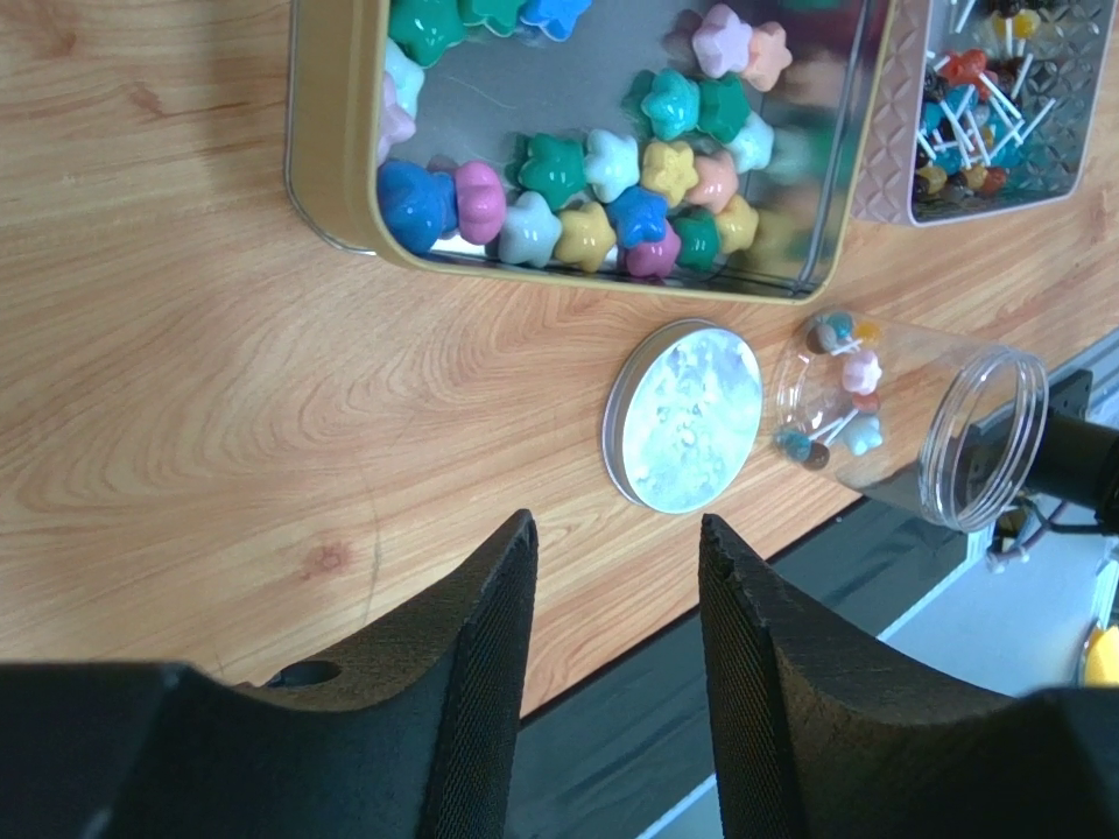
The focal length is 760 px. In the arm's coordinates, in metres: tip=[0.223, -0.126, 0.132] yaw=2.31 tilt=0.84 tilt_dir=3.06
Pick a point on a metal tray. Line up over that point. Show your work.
Metal tray: pixel (519, 85)
Where the gripper would land: (371, 380)
Error right in the image ~ 0.055 m
Error up in the image ~ 0.090 m
Image right, in the arm's axes = (cos(yaw), sin(yaw)) = (cos(2.31), sin(2.31)) = (-0.674, 0.739)
Image up, in the arm's axes = (-sin(yaw), cos(yaw)) = (-0.739, -0.674)
Move = error right * image right + error up * image up = 0.055 * (-0.674, 0.739) + 0.090 * (-0.739, -0.674) = (-0.104, -0.020) m
Goal = tip + move = (0.223, -0.126) + (-0.104, -0.020) = (0.119, -0.146) m
Length of the move = sqrt((-0.104)**2 + (-0.020)**2) = 0.106 m
Lined up before moving (within 0.02 m)? 0.106 >= 0.02, so no
